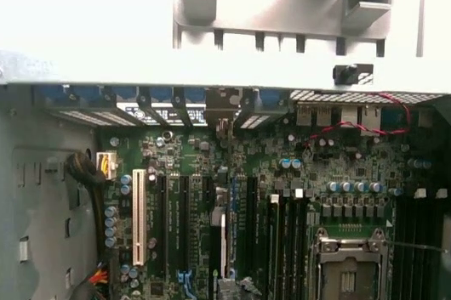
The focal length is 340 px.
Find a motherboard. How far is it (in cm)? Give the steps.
Location: (281, 207)
Opposite edges: (105, 213), (395, 222)
Apparent size = √((395 − 105)² + (222 − 213)²) = 290 px
Physical size ≈ 27.3 cm
Depth = focal length × physical size ÷ apparent size = 340 × 27.3 ÷ 290 = 32.0 cm
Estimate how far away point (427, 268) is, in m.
0.322
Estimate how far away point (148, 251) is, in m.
0.310
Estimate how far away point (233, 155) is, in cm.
30.9
